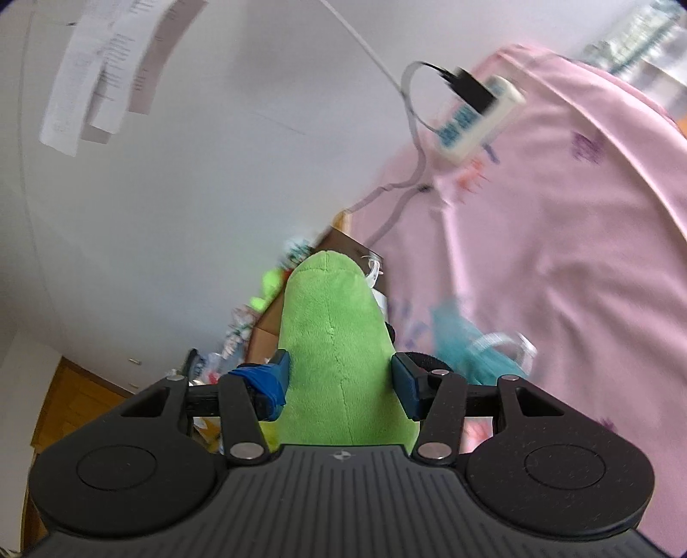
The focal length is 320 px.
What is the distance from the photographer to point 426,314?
0.40m

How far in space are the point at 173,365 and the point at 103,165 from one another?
123.9 cm

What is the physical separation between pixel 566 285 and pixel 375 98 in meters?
0.55

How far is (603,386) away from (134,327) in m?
1.76

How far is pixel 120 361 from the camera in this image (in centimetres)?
172.7

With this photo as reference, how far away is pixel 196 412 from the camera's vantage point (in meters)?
0.08

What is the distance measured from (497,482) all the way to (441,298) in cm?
35.5

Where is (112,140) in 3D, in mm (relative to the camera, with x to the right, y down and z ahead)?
(-649, -392, 671)

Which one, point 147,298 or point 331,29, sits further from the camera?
point 147,298

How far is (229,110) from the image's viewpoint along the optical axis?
63.4 cm

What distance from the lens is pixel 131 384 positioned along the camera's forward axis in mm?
2050

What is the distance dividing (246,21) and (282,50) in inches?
4.23

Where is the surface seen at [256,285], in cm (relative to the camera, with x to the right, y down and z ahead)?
(-29.2, 2.2, 107.2)

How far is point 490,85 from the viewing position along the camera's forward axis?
398 mm

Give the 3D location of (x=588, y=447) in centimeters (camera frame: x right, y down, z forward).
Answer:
(5.3, 3.6, 4.6)

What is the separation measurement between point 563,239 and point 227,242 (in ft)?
2.92

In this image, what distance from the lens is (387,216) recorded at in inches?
24.47

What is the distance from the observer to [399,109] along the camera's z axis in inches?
24.41

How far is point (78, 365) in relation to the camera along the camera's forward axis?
77.38 inches

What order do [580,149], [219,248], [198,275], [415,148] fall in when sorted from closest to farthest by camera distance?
[580,149] → [415,148] → [219,248] → [198,275]

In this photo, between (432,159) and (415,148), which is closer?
(432,159)

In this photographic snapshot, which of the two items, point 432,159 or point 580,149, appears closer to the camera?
point 580,149

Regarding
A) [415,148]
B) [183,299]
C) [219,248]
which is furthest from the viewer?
[183,299]
